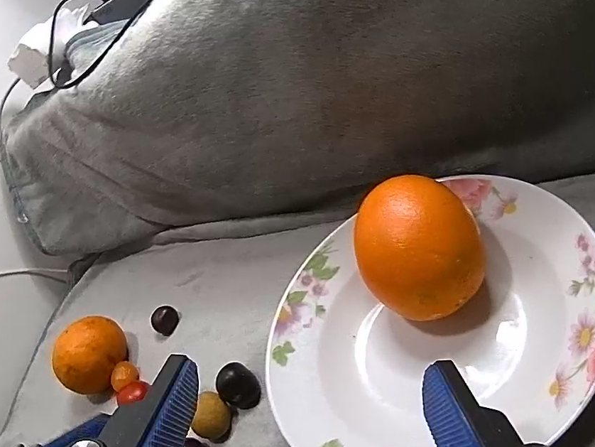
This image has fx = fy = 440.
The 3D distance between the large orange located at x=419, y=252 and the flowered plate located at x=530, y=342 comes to 69 millimetres.
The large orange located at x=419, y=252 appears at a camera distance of 191 millimetres.
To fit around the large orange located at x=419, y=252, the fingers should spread 61 millimetres.
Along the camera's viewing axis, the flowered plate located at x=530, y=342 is 181 millimetres out.
